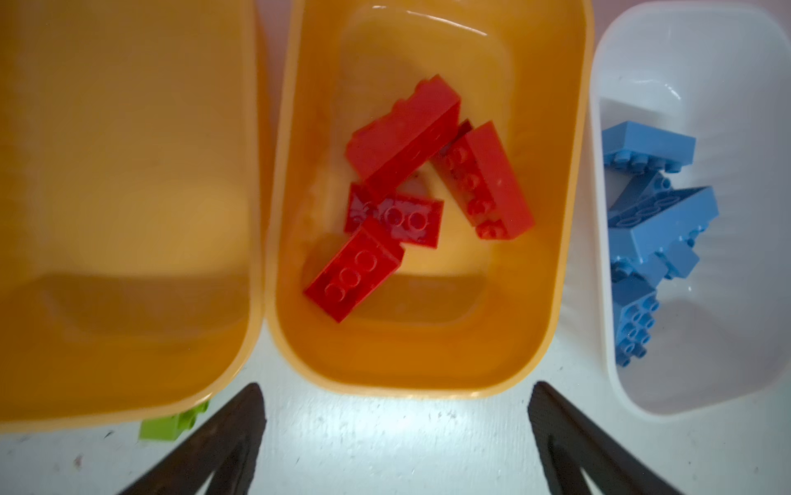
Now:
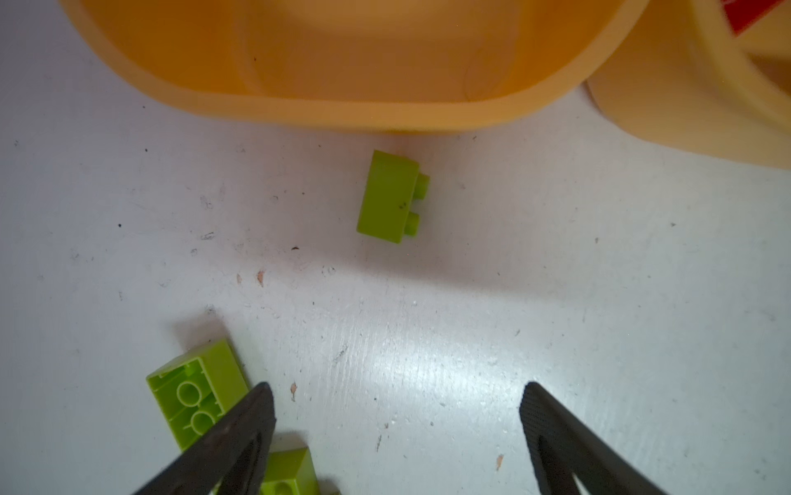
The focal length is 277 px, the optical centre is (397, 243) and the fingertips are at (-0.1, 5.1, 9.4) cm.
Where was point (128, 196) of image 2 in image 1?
out of view
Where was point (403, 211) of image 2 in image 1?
[174, 419]
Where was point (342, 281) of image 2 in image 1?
[157, 450]
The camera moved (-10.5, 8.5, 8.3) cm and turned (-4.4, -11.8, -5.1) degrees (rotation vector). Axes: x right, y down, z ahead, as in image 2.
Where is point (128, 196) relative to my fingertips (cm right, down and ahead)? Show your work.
Match in image 1: out of view, so can't triangulate
Depth ≈ 15.0 cm
Right of the camera = (x - centre x) · depth / focal length = (128 - 397) · 15.0 / 277 = -14.6 cm
Down from the camera = (y - centre y) · depth / focal length = (196 - 243) · 15.0 / 277 = -2.5 cm
From the fingertips = (right, down, depth) - fingertips = (-14.6, -2.5, 15.0) - (-0.1, 5.1, 9.4) = (-14.5, -7.6, 5.6) cm
Between the fingers? no
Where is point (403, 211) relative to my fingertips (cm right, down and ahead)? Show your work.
Match in image 1: (174, 419)
Lens distortion: small
With the camera's turn undone = (174, 419) rotated by (4.4, 11.8, 5.1) degrees = (251, 356)
Shift in x = 251 - 403 = -152 px
Pixels from centre = 251 - 397 = -146 px
Depth = (focal length · move right - pixels from centre · move ahead) / shift = (277 · (-10.5) - (-146) · 8.3) / (-152) = (-2908.5 - (-1211.8)) / (-152) = -1696.7 / (-152) = 11.2 cm
Right of the camera = (x - centre x) · depth / focal length = (403 - 397) · 11.2 / 277 = 0.2 cm
Down from the camera = (y - centre y) · depth / focal length = (211 - 243) · 11.2 / 277 = -1.3 cm
From the fingertips = (right, down, depth) - fingertips = (0.2, -1.3, 11.2) - (-0.1, 5.1, 9.4) = (0.3, -6.4, 1.8) cm
Between the fingers? no
